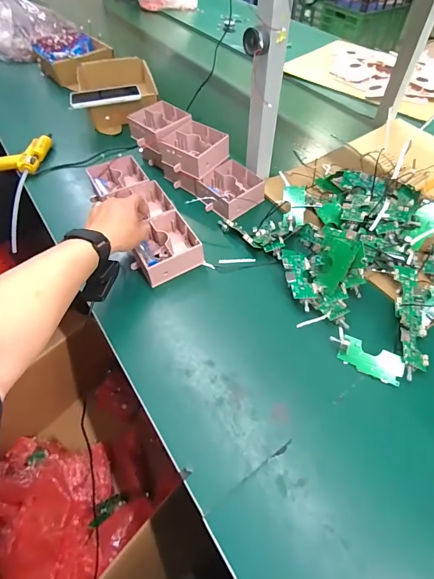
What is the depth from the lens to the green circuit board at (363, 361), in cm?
48.1
